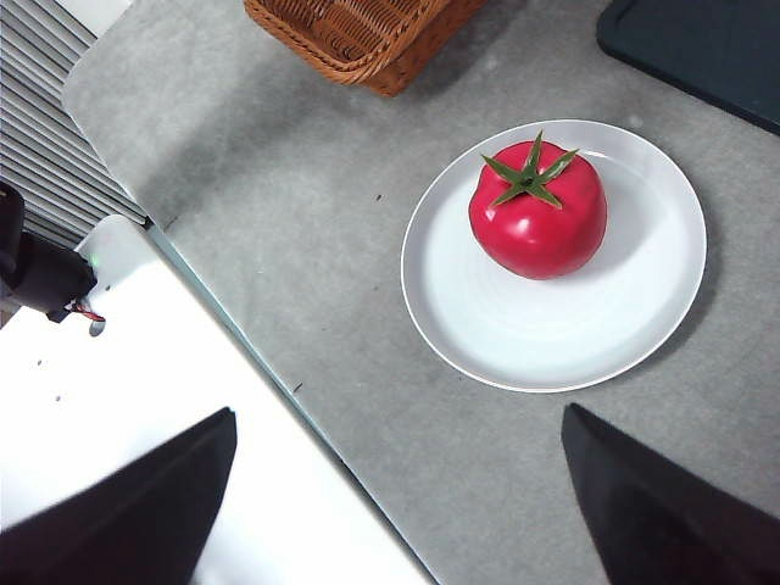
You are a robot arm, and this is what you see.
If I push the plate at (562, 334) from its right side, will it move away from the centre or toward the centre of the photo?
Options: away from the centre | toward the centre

toward the centre

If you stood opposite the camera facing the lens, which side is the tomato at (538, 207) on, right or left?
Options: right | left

left

